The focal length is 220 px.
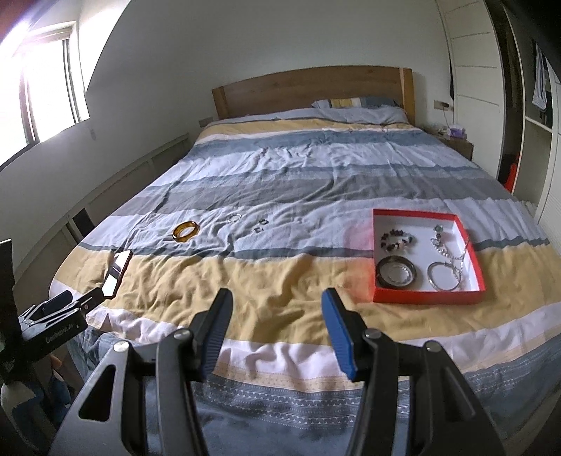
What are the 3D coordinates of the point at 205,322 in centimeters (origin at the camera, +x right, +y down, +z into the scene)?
(-3.1, 3.8, 8.5)

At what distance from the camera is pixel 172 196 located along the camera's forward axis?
75.7 cm

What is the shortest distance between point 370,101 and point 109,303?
1.991 metres

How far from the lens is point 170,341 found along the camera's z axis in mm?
69

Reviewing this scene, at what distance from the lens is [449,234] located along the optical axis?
35.5cm

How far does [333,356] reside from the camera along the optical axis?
0.792 feet

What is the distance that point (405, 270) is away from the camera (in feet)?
1.068

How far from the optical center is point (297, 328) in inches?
11.22

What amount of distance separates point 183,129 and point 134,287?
2.121 metres

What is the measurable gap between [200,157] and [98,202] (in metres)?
0.830

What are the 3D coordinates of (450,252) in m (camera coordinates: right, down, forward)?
(0.340, 0.032, 0.322)

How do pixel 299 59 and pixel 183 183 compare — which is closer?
pixel 183 183

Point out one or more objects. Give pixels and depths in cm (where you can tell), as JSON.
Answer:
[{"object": "silver hoop", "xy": [444, 277]}, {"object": "amber bangle", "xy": [186, 232]}, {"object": "beaded bracelet", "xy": [396, 241]}, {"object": "dark bangle", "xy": [396, 272]}, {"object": "red jewelry box", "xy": [425, 302], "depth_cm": 25.9}, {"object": "wooden headboard", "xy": [308, 88], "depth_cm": 151.2}]

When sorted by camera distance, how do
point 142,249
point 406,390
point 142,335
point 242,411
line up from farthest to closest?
point 142,249, point 142,335, point 242,411, point 406,390

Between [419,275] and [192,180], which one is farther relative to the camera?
[192,180]

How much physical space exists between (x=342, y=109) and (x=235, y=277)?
62.16 inches

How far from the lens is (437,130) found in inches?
55.12

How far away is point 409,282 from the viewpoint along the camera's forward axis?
0.306 m
